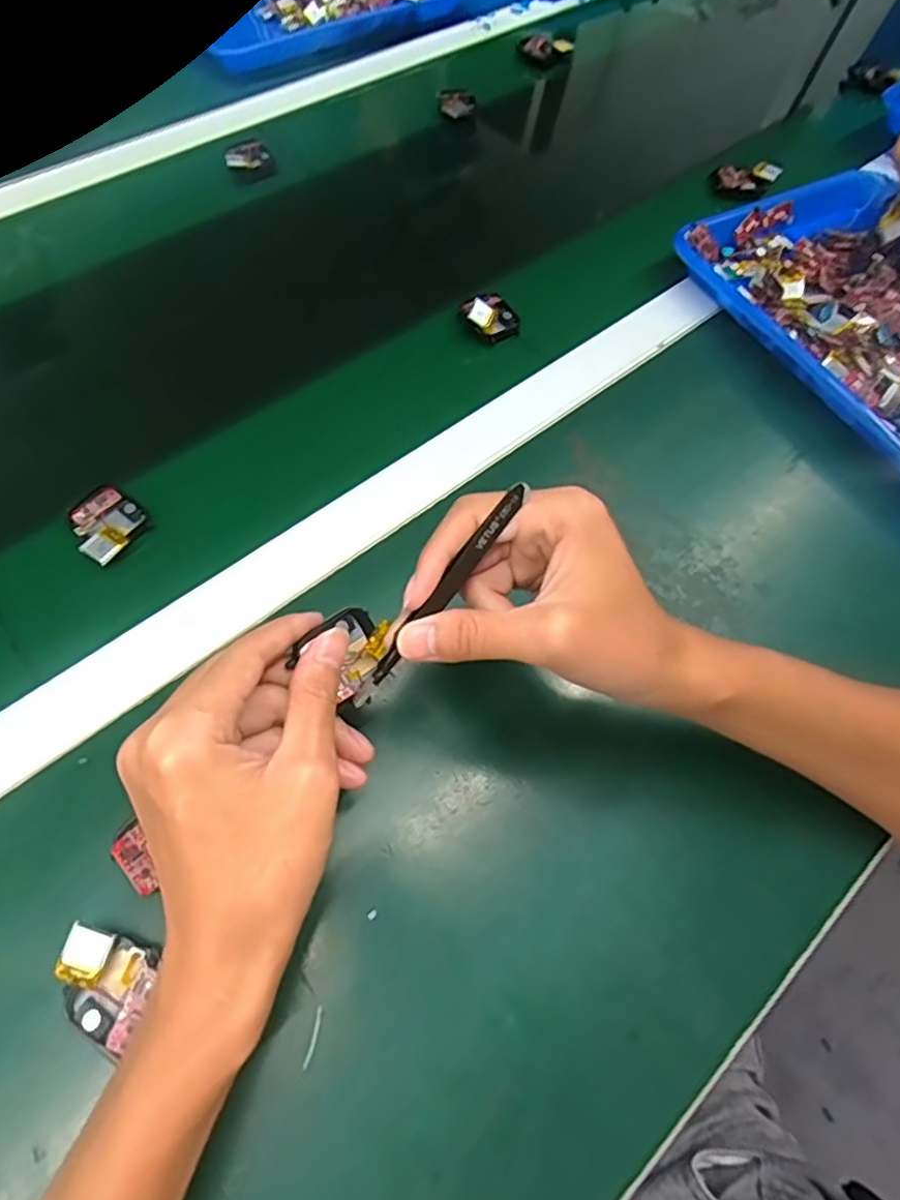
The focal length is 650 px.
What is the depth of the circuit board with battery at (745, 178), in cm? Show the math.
Edges: (709, 176), (782, 170)
True span across the view ≈ 7.0 cm
Apparent span = √((782 - 709)² + (176 - 170)²) = 73 px
Depth = focal length · true span / apparent span = 650 · 7.0 / 73 = 62.3 cm
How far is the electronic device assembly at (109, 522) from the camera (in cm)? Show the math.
Edges: (80, 553), (138, 502)
True span across the view ≈ 4.7 cm
Apparent span = √((138 - 80)² + (553 - 502)²) = 77 px
Depth = focal length · true span / apparent span = 650 · 4.7 / 77 = 39.7 cm
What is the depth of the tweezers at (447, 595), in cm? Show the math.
Edges: (527, 486), (372, 679)
True span across the view ≈ 10.7 cm
Apparent span = √((527 - 372)² + (679 - 486)²) = 248 px
Depth = focal length · true span / apparent span = 650 · 10.7 / 248 = 28.0 cm
